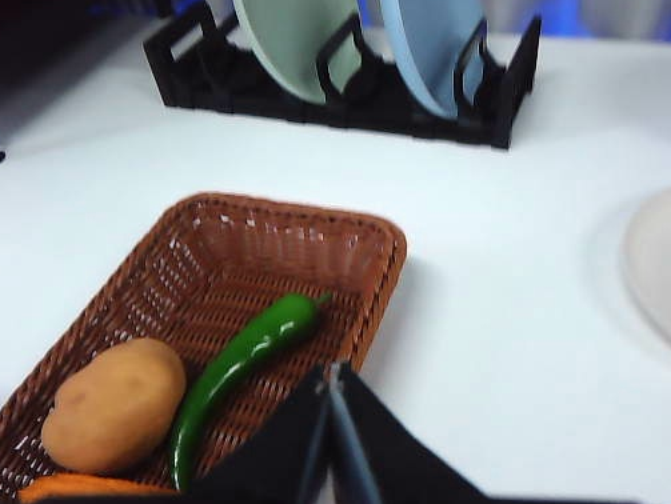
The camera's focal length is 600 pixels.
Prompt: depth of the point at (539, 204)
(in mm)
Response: About 522 millimetres from the camera.

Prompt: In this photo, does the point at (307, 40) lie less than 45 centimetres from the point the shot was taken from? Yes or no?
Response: no

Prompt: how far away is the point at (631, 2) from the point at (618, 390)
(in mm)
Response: Roughly 481 millimetres.

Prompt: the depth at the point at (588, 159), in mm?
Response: The camera is 556 millimetres from the point at (588, 159).

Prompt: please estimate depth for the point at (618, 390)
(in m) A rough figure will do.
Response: The camera is 0.39 metres from the point at (618, 390).

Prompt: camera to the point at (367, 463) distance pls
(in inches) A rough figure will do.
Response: 3 inches or so.

